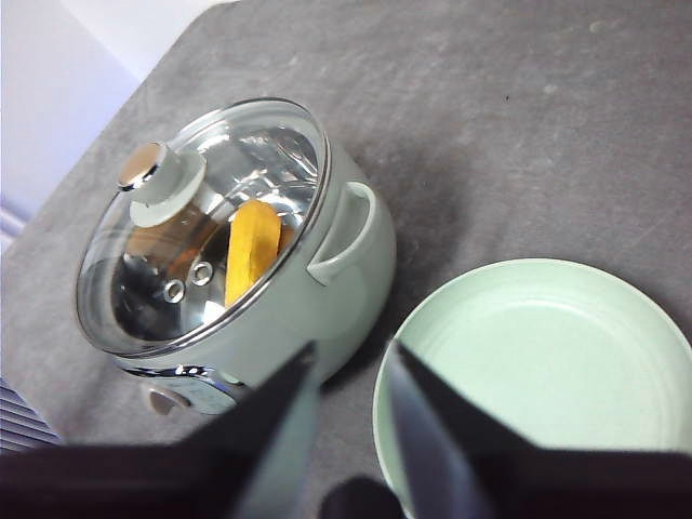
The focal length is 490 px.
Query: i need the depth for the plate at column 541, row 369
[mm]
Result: 328 mm
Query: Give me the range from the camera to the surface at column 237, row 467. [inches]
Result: 2.6 in
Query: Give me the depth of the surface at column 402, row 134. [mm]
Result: 531 mm
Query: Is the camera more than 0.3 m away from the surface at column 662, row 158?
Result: Yes
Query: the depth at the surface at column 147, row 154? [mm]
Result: 350 mm
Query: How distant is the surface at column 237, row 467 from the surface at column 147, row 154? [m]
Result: 0.330 m
